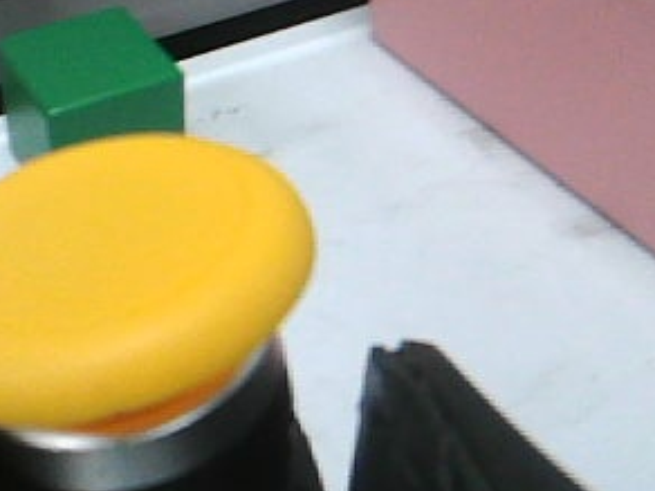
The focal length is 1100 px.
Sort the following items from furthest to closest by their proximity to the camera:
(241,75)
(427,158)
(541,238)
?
1. (241,75)
2. (427,158)
3. (541,238)

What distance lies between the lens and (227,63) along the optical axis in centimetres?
43.7

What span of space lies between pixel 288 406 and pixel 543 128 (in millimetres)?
295

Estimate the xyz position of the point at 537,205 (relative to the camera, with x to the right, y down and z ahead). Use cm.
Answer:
(7.1, -1.4, 38.7)

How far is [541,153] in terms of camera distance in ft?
1.287

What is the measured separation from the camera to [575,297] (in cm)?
35.7

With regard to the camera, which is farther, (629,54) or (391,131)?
(391,131)

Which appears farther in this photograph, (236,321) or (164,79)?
(164,79)

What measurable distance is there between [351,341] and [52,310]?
251 mm

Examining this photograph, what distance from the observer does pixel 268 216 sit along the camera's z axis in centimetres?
9.8

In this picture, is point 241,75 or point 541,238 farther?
point 241,75

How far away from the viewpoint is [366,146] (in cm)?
40.5

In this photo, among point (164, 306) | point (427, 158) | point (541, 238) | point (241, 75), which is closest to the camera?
point (164, 306)

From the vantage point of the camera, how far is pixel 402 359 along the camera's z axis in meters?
0.112

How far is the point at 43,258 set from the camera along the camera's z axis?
0.309 ft

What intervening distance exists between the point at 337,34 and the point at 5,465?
37.9 cm

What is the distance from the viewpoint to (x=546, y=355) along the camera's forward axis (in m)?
0.339

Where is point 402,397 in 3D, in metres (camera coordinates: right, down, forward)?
(0.007, 0.014, 0.108)

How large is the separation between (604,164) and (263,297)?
0.294 meters

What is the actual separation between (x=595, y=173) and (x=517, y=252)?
0.037 meters

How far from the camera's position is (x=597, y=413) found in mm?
325

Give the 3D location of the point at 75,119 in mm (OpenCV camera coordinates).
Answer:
(-79, -39, 338)

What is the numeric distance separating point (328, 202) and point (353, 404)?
0.284ft
